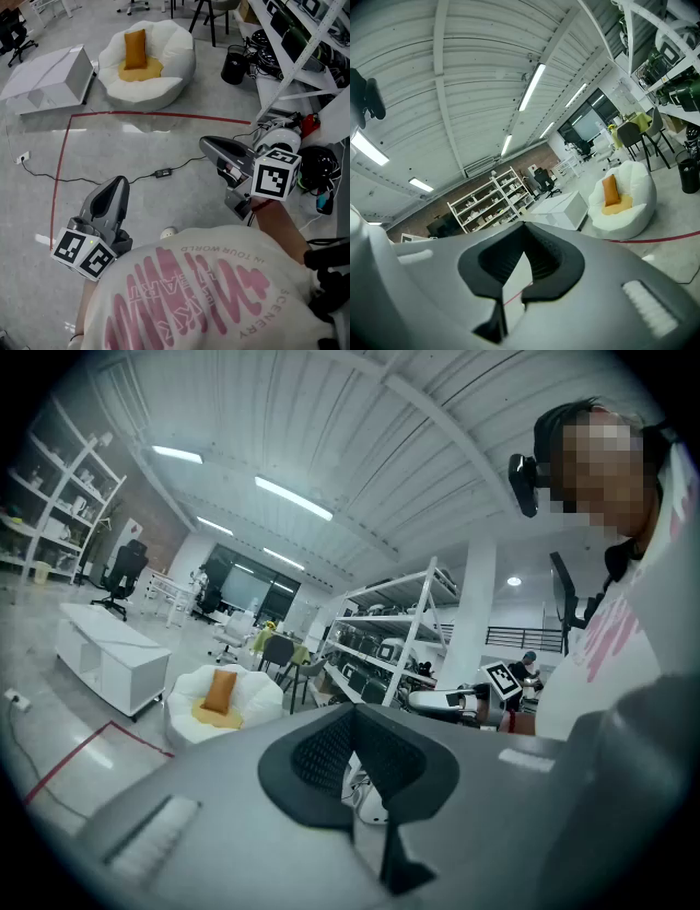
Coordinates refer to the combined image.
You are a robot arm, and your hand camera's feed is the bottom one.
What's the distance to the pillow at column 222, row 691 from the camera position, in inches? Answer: 38.6 inches.
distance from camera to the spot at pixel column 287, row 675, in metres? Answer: 1.893 metres.
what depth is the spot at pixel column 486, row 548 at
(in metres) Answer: 1.371 metres.
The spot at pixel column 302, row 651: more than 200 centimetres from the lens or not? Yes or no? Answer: Yes.
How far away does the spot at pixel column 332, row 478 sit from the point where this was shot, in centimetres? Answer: 169.5 centimetres.
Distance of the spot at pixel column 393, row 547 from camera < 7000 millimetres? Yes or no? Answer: Yes.
